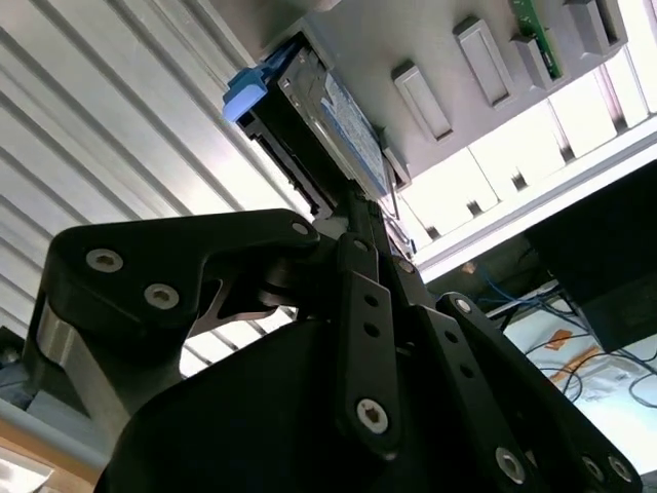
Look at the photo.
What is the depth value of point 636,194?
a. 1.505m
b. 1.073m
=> b
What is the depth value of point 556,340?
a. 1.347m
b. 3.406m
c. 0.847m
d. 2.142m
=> a
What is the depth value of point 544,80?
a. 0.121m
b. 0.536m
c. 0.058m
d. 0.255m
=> d
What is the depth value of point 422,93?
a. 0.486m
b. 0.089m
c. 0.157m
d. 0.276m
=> d
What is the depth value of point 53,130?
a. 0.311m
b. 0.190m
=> a
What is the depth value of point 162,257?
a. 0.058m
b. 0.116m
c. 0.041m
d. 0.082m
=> d
